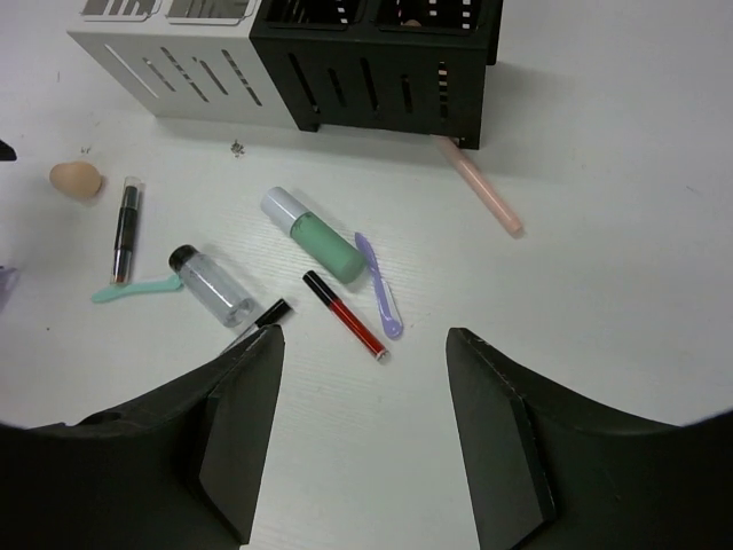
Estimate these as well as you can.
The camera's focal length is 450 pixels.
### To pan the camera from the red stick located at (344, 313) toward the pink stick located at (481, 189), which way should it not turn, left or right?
left

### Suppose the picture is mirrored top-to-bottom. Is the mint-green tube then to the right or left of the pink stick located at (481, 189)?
left

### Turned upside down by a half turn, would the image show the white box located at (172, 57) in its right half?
yes

